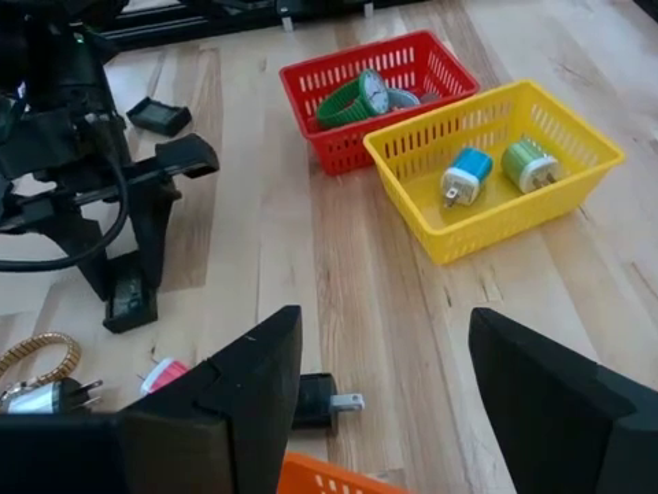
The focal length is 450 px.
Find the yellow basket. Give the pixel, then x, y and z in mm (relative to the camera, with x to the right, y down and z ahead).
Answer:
[427,233], at (64, -9, 290)

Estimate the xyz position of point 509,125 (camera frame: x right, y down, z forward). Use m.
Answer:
(0.156, -0.105, 0.379)

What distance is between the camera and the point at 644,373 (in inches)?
10.31

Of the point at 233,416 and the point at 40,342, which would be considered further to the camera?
the point at 40,342

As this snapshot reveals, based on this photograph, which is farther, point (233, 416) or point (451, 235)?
point (451, 235)

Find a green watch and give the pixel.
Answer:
(347,102)

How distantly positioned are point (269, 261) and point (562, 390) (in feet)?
0.990

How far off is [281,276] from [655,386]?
0.255 metres

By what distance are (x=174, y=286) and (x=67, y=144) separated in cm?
12.5

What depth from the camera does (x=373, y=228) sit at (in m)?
0.362

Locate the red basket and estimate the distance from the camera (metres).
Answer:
(318, 85), 0.436 metres

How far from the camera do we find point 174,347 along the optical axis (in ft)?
1.052

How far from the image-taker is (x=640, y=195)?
1.124ft

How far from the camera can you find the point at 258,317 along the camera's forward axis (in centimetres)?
32.6

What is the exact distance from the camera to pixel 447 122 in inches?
14.09

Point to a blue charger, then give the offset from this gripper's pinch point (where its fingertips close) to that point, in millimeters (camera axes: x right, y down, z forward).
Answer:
(466, 176), offset (92, -73, 229)

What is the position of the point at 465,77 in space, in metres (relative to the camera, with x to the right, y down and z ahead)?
(0.116, -0.144, 0.374)

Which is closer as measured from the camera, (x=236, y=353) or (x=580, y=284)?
(x=236, y=353)

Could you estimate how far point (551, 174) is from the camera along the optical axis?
0.339m

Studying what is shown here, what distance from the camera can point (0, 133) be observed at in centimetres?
27.4

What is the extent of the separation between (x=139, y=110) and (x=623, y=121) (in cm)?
48.5
